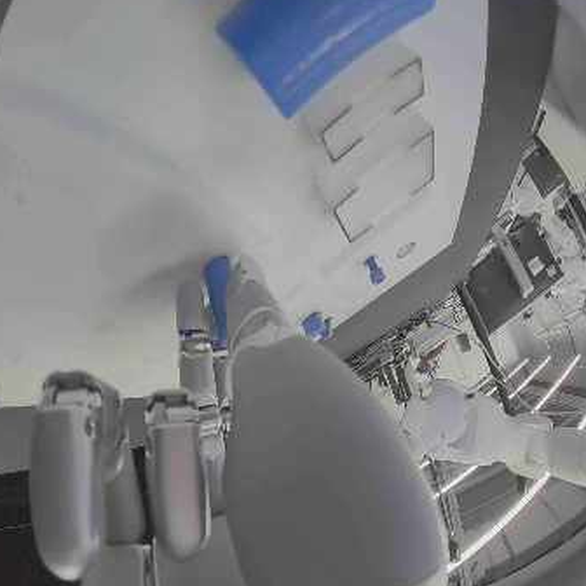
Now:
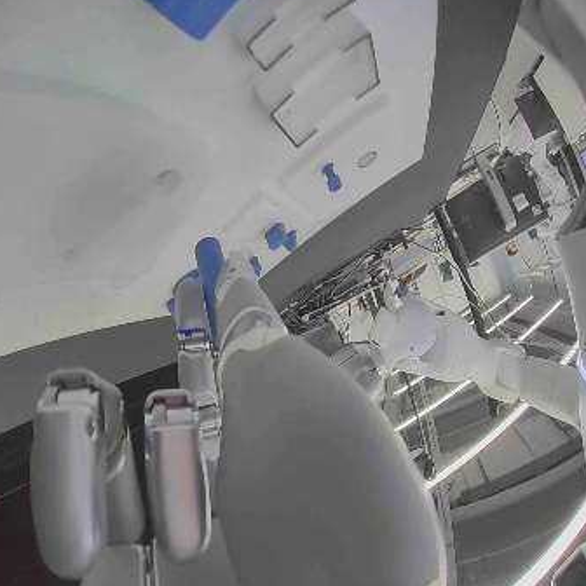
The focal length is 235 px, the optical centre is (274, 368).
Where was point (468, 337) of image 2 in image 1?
[497, 417]
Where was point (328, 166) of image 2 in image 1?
[371, 258]
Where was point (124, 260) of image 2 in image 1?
[161, 338]
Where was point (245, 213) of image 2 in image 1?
[286, 302]
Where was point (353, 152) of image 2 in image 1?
[394, 244]
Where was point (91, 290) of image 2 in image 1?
[123, 362]
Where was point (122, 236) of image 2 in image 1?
[163, 315]
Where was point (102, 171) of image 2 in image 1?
[149, 247]
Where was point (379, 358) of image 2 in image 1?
[410, 446]
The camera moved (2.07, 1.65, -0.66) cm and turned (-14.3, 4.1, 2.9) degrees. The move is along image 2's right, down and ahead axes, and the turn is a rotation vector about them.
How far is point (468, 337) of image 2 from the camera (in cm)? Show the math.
Match in image 1: (497, 417)
Lens distortion: too large to triangulate
Estimated depth ≈ 35.8 cm
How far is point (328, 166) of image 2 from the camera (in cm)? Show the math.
Match in image 1: (371, 258)
Lens distortion: too large to triangulate
Estimated depth ≈ 18.5 cm
